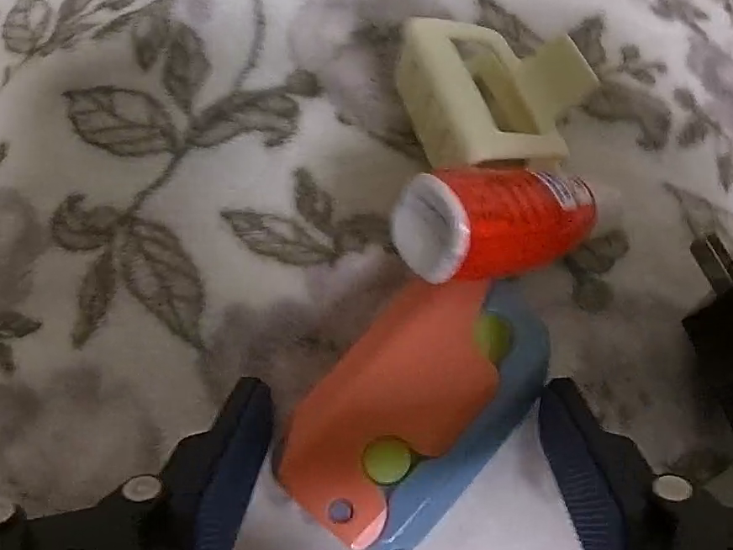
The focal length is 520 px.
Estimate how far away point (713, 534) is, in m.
0.061
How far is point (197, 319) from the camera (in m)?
0.128
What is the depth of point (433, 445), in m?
0.104
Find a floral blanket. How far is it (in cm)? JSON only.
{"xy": [74, 153], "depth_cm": 14.2}
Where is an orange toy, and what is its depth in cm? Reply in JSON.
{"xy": [414, 381], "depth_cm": 10.9}
